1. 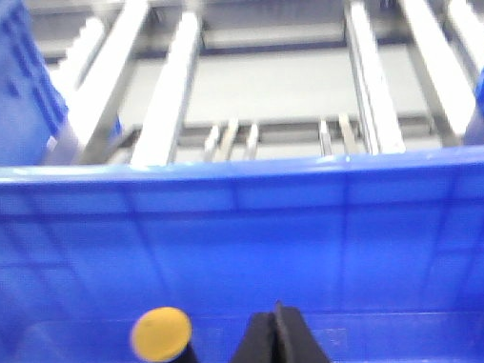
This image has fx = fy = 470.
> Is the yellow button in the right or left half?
Left
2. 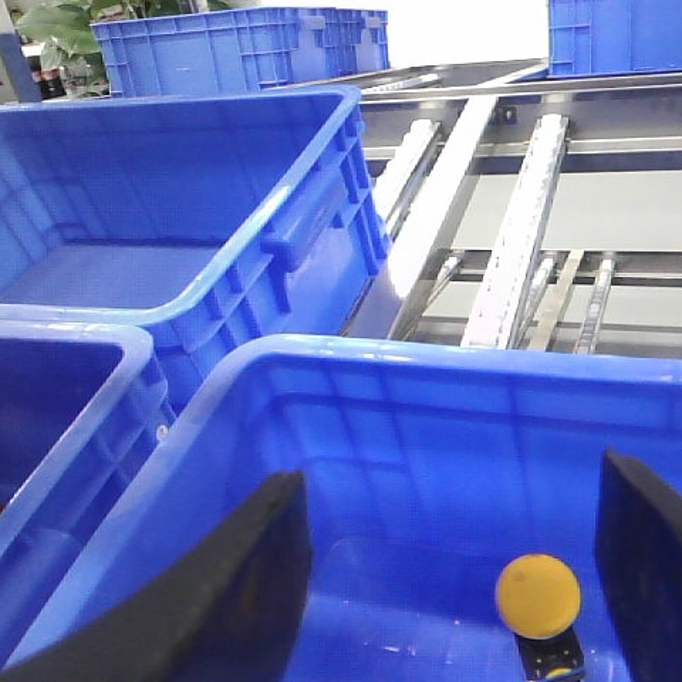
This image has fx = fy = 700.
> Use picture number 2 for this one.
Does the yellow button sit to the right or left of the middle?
Right
